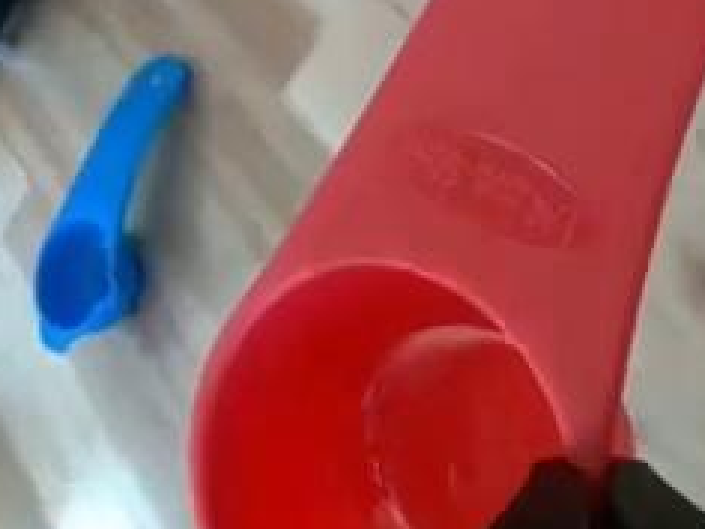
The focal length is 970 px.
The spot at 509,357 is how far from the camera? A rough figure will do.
It's 5 inches away.
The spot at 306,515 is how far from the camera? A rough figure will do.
It's 5 inches away.
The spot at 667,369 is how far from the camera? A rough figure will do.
It's 11 inches away.
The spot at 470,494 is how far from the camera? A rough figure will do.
It's 5 inches away.
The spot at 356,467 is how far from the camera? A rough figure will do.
It's 5 inches away.
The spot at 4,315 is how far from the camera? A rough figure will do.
It's 20 inches away.
